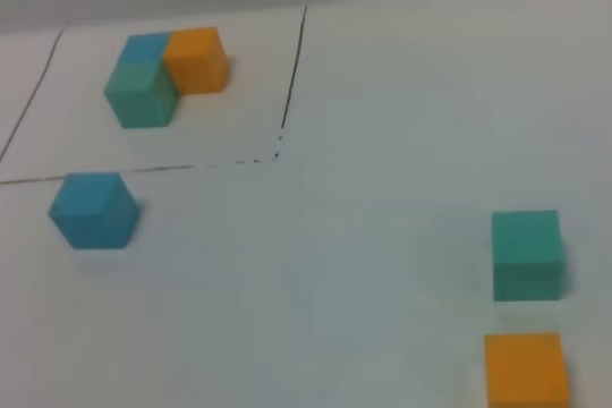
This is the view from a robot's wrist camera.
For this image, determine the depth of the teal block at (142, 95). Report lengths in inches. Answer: 20.8 in
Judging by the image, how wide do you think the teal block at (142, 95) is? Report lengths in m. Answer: 0.054 m
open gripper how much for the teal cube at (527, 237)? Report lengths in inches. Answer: 1.5 in
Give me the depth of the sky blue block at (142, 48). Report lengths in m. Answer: 0.556 m
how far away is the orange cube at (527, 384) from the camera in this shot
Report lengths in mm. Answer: 345 mm
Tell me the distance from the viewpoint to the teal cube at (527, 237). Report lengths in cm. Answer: 39.8 cm
